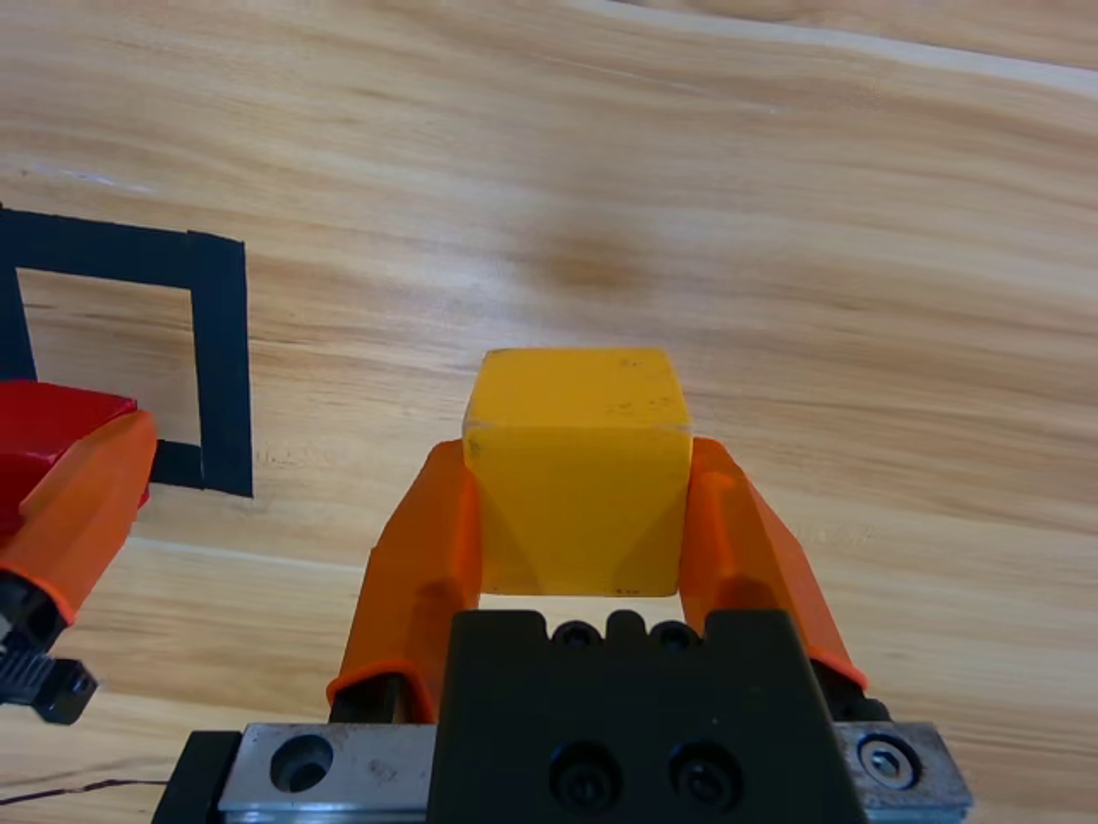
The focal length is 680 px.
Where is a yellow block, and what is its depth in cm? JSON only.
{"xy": [577, 433], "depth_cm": 12.2}
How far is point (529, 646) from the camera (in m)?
0.077
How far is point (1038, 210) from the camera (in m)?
0.218
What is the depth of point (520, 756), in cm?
6.5
